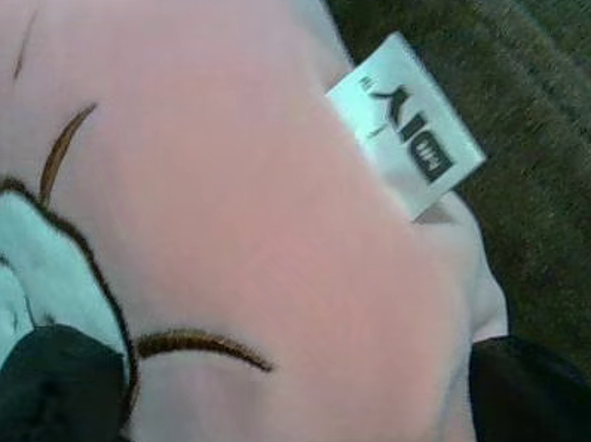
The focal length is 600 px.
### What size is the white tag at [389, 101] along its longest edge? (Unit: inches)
0.9

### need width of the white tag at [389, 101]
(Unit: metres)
0.013

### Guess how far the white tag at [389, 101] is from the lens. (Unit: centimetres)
8.8

